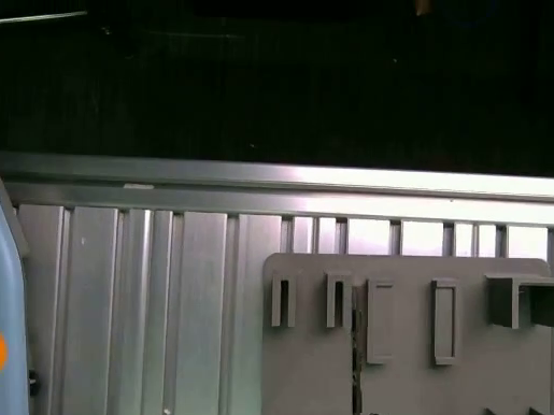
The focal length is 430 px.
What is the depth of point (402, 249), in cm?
31.2
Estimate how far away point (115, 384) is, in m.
0.30
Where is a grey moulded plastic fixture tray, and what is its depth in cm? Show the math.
Location: (456, 338)
Edge pixels: (263, 373), (553, 379)
Apparent span = √((553 − 263)² + (379 − 373)²) = 290 px
True span ≈ 21.0 cm
Depth = focal length × true span ÷ apparent span = 430 × 21.0 ÷ 290 = 31.1 cm
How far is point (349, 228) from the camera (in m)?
0.31
